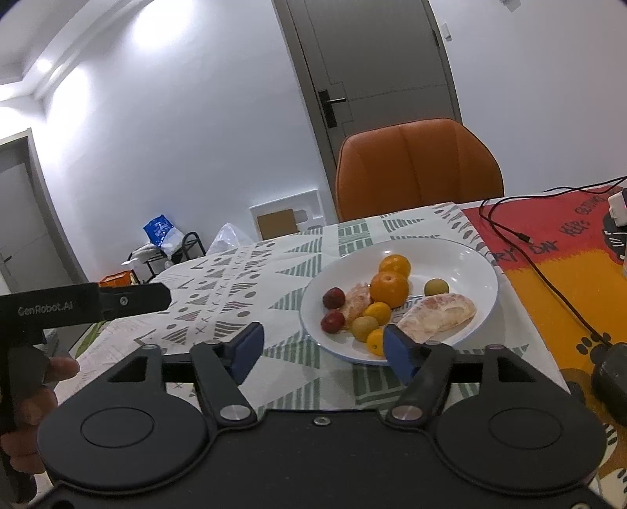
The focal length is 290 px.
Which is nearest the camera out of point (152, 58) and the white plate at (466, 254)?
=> The white plate at (466, 254).
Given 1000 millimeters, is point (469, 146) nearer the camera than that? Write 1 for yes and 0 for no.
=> 1
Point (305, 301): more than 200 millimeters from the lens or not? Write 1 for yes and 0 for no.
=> 1
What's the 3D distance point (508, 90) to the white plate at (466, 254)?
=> Roughly 1034 millimeters.
